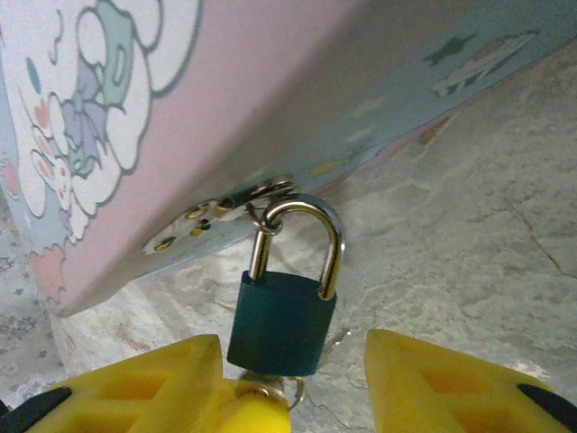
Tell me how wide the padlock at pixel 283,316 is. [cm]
Edge to edge, the padlock at pixel 283,316 spans 2.5 cm.

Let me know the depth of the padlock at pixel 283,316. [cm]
The camera sees the padlock at pixel 283,316 at a depth of 8.9 cm.

